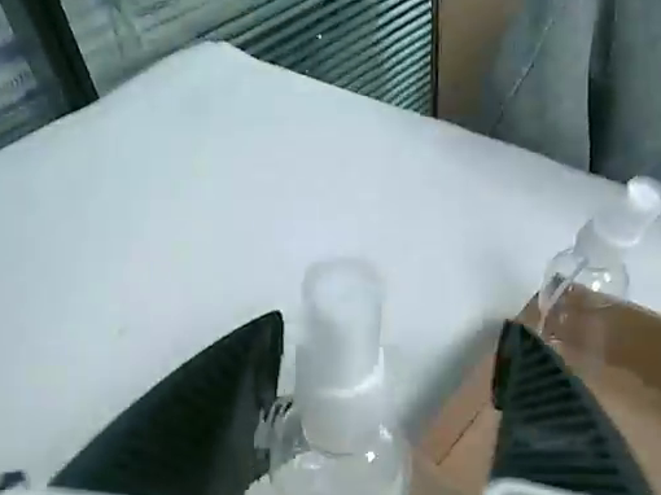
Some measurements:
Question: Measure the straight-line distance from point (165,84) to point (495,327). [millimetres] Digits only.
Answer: 443

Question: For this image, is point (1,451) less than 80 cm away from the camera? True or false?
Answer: True

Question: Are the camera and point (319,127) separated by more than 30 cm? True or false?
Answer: True

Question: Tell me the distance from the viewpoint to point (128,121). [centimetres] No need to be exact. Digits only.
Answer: 59

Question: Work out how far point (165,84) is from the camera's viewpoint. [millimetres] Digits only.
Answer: 632

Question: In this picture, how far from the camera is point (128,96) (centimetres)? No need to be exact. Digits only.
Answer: 62

